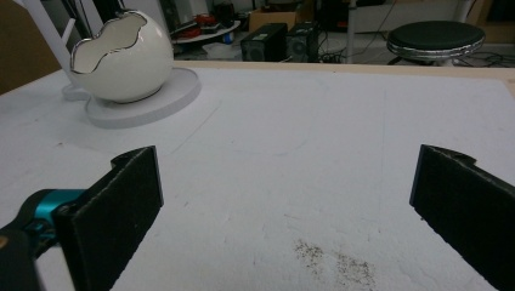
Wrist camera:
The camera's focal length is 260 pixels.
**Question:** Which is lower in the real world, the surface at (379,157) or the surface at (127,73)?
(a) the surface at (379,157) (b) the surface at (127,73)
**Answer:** (a) the surface at (379,157)

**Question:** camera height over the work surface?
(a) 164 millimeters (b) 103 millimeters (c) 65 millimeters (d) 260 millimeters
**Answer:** (a) 164 millimeters

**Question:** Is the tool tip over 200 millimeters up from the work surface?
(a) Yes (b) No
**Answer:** (b) No

